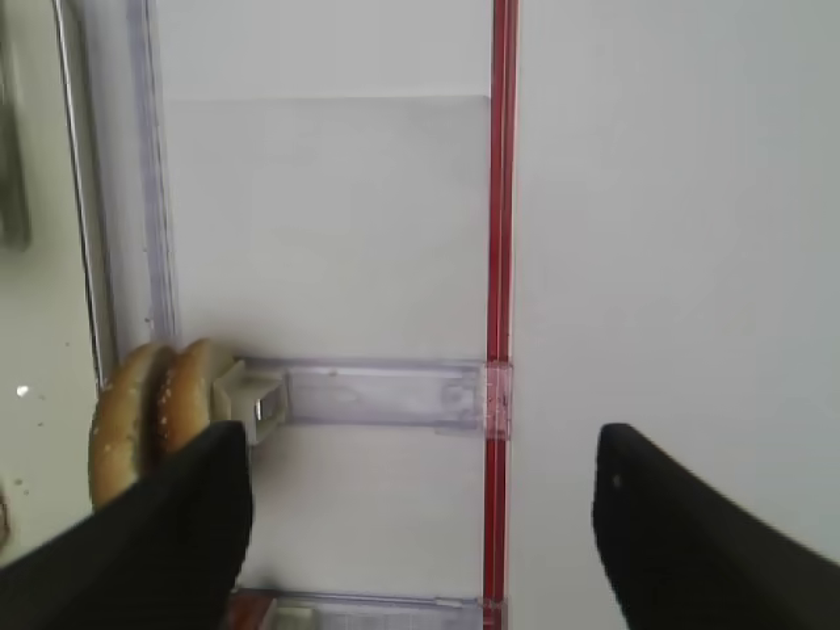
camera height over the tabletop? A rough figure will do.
30cm.
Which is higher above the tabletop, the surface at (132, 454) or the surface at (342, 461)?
The surface at (132, 454).
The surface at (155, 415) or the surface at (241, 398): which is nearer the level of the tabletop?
The surface at (241, 398).
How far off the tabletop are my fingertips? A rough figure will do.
19cm.
